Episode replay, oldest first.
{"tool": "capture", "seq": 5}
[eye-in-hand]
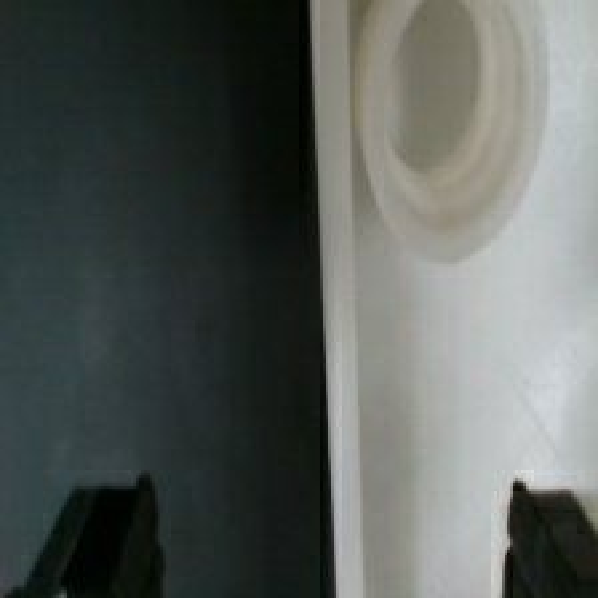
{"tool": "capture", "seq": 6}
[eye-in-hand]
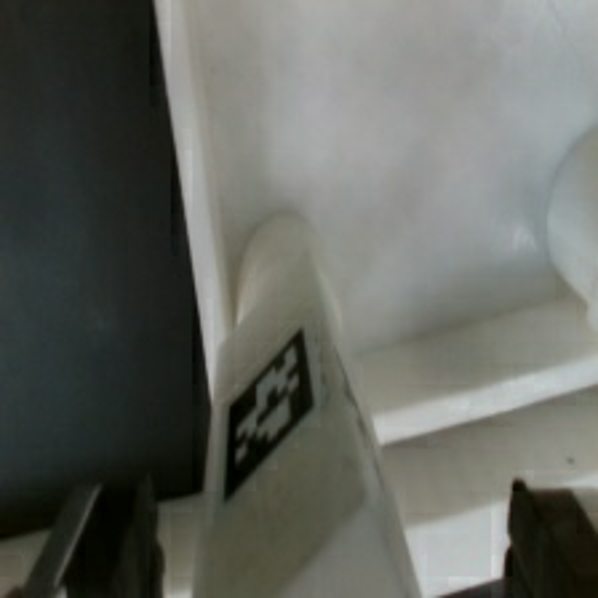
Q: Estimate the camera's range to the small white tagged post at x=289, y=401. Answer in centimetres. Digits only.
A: 8.6
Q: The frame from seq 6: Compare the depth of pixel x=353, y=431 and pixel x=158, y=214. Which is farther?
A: pixel x=158, y=214
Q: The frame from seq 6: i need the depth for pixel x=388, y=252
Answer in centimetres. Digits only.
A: 15.5
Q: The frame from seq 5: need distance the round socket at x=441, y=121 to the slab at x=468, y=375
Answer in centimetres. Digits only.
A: 4.2
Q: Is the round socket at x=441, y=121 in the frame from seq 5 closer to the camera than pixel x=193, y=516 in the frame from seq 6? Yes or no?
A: Yes
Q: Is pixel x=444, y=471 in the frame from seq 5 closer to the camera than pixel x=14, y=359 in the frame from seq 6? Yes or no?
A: Yes
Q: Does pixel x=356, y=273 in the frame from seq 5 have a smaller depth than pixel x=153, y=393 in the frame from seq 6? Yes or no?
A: Yes
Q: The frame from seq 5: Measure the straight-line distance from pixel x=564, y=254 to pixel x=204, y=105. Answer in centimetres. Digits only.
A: 9.8
